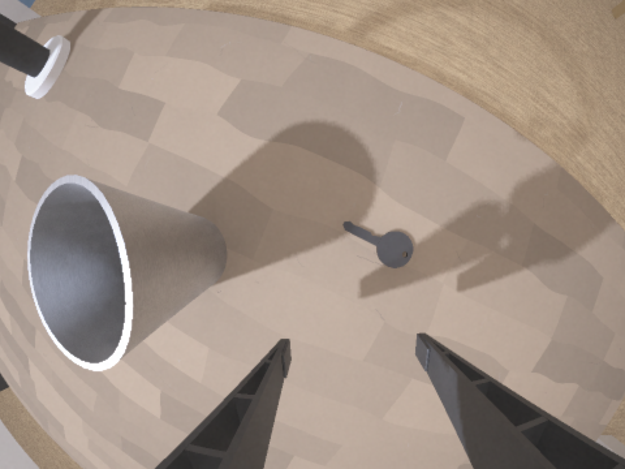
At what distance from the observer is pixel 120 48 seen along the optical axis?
192mm

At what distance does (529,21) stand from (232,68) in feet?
5.925

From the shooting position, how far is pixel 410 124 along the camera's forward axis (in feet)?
0.568

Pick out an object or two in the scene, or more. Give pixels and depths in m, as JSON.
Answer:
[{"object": "cup", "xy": [94, 272], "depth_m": 0.119}, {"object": "key", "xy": [386, 245], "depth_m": 0.173}]

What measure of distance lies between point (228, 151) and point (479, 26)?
1486 millimetres

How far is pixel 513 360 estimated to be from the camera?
6.67 inches

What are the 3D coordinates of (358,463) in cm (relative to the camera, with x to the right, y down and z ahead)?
(3.7, 20.2, 18.2)

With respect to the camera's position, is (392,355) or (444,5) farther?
(444,5)

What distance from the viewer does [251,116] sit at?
0.597 ft

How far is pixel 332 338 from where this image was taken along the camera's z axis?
181 mm

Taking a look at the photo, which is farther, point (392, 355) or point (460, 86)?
point (460, 86)

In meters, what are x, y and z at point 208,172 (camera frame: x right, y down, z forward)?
(-0.075, -0.044, 0.185)

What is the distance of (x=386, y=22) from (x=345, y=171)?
1217 mm

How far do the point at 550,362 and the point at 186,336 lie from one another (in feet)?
1.047

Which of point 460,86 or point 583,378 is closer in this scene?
point 583,378

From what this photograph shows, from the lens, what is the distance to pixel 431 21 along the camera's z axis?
36.28 inches

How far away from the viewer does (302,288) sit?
18.2 centimetres

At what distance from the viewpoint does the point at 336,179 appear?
0.585 feet
